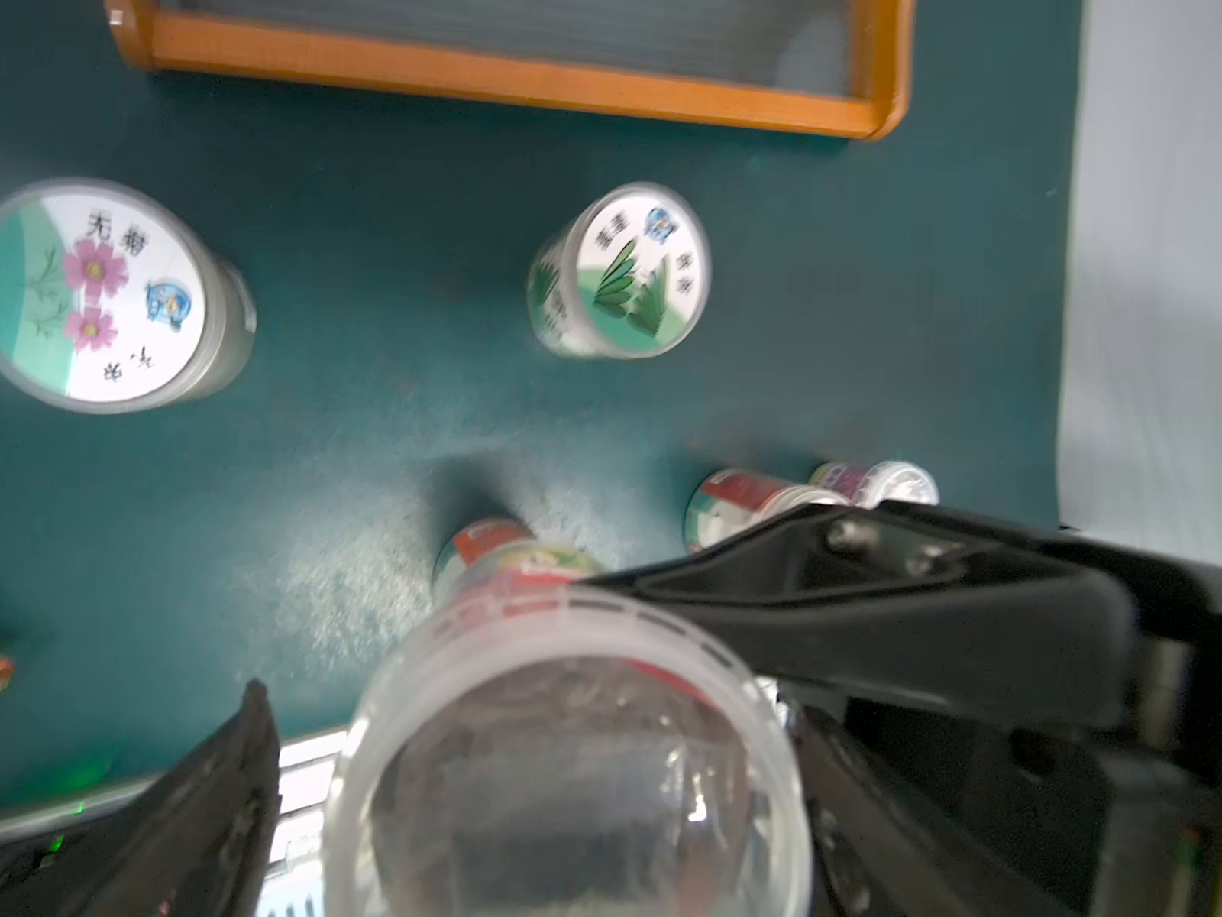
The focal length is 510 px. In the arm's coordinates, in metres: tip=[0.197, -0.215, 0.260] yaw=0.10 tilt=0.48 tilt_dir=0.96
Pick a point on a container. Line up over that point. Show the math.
Container: pixel (112, 316)
Where the gripper would land: (408, 483)
Gap right in the image ≈ -0.120 m
Gap up in the image ≈ 0.085 m
Image right, in the arm's axes = (cos(yaw), sin(yaw)) = (cos(0.10), sin(0.10)) = (0.995, 0.100)
Image up, in the arm's axes = (-sin(yaw), cos(yaw)) = (-0.100, 0.995)
Move = gap right × image right + gap up × image up = -0.120 × (0.995, 0.100) + 0.085 × (-0.100, 0.995) = (-0.128, 0.073) m
New position = tip + move = (0.197, -0.215) + (-0.128, 0.073) = (0.069, -0.142) m
Length of the move = √((-0.128)² + 0.073²) = 0.147 m
Lined up already (within 0.02 m)? 0.147 ≥ 0.02, so no
